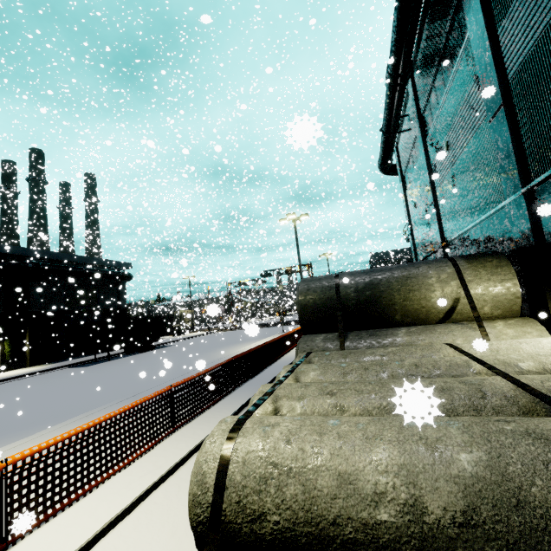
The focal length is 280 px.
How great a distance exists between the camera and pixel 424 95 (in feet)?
47.4

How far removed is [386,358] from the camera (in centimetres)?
491

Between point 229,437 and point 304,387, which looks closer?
point 229,437

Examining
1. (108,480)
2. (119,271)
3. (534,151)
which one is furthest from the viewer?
(119,271)

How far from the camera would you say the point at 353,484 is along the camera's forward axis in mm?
1835

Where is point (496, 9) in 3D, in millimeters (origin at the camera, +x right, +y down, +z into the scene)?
(5947, -7154, 7433)

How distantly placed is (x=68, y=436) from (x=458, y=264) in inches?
362

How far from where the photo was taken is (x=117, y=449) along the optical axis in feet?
17.2

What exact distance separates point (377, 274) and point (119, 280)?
34288mm

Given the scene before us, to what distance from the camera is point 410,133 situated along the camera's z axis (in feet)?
61.3

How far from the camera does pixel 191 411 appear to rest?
8.13 m

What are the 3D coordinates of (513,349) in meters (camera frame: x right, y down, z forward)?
(3.77, 1.17, 4.38)

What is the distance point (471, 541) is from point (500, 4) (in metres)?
11.4

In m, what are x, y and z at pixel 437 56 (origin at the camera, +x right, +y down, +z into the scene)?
(7.01, -9.43, 11.93)

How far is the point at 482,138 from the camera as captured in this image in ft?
30.2

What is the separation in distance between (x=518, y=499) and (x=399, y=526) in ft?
2.22

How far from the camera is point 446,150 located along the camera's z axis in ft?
38.9

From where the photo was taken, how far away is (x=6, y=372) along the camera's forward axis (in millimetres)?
23085

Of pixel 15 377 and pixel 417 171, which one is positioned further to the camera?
pixel 15 377

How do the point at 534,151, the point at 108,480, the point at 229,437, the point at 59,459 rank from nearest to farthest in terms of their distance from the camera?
1. the point at 229,437
2. the point at 59,459
3. the point at 108,480
4. the point at 534,151

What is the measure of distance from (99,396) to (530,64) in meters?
18.2

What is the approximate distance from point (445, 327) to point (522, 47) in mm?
7008

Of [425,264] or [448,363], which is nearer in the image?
[448,363]
